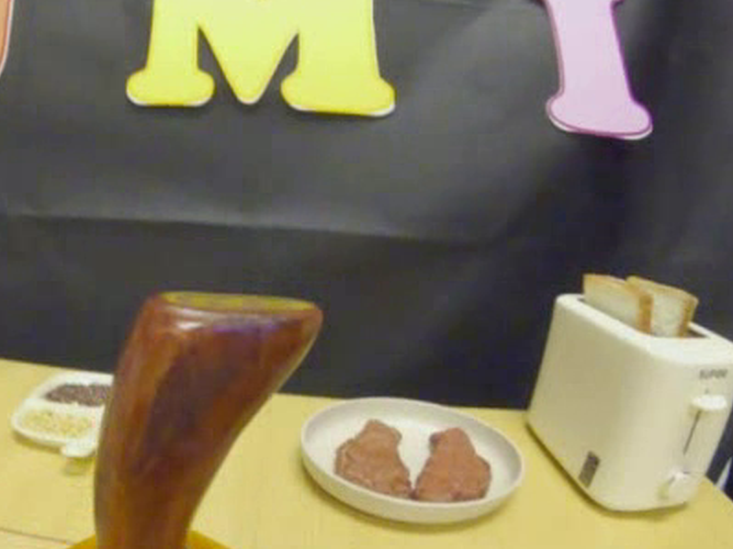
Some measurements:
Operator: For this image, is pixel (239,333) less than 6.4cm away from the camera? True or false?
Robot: false
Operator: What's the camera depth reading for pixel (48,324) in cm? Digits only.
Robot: 71.3
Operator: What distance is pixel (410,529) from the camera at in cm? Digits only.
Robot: 41.5
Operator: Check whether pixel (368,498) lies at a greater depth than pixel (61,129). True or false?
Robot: false
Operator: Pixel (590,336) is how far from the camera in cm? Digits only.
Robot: 53.2
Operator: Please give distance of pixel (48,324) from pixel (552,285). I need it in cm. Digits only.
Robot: 70.9
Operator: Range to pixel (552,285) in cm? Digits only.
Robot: 82.0
